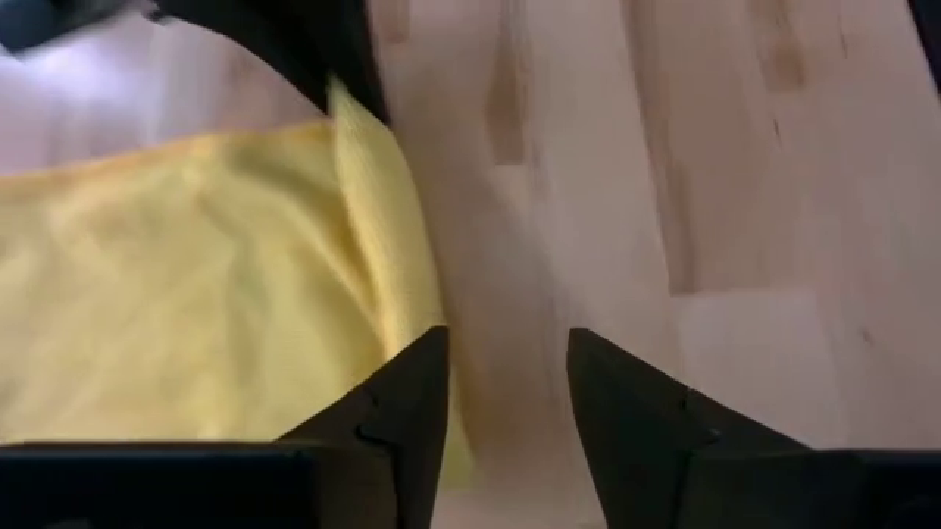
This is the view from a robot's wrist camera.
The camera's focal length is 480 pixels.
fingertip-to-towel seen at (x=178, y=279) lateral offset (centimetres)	left: 14
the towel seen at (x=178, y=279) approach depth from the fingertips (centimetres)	9
